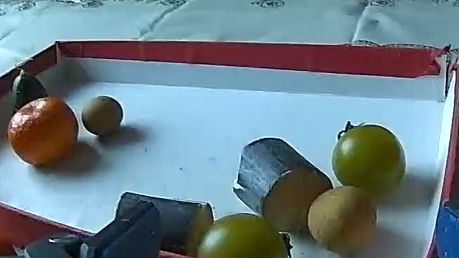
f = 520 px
Operator: Assuming the small brown fruit at pixel [101, 115] and the tan round fruit at pixel [342, 221] were identical in real size, which would cover more pixels, the tan round fruit at pixel [342, 221] or the small brown fruit at pixel [101, 115]?
Robot: the tan round fruit
Operator: Suppose the robot is aiming for the tan round fruit at pixel [342, 221] but is positioned above the small brown fruit at pixel [101, 115] by mistake. To fix this, should it move right or left?
Robot: right
Operator: If the photo were flipped upside down, which of the tan round fruit at pixel [342, 221] or the small brown fruit at pixel [101, 115] would end up nearer the bottom edge?
Robot: the small brown fruit
Operator: If you rotated this photo by 180 degrees, would the small brown fruit at pixel [101, 115] be the higher of the two, compared with the tan round fruit at pixel [342, 221]?
Robot: no
Operator: With only the camera's flash lighting them and equally reflective surfaces, which should I tell someone will look dimmer, the tan round fruit at pixel [342, 221] or the small brown fruit at pixel [101, 115]?
Robot: the small brown fruit
Operator: Suppose a caption reads 'the small brown fruit at pixel [101, 115] appears on the right side of the tan round fruit at pixel [342, 221]'. Is the caption correct?
Robot: no
